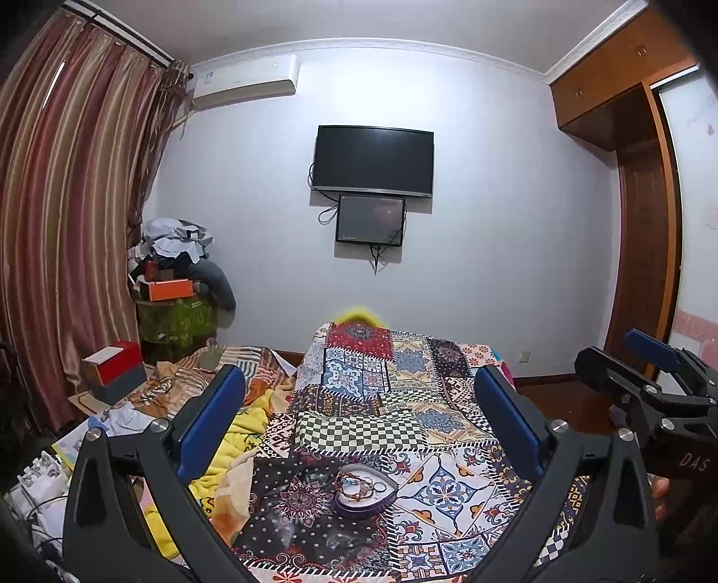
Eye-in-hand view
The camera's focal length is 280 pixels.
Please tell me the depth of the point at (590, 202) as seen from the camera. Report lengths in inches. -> 61.1 in
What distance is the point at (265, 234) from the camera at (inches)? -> 66.9 in
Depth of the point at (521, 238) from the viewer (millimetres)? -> 1635 mm
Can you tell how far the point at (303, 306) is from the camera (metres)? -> 1.772 m
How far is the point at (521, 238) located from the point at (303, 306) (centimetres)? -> 154.5 cm
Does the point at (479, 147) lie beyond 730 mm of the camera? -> yep
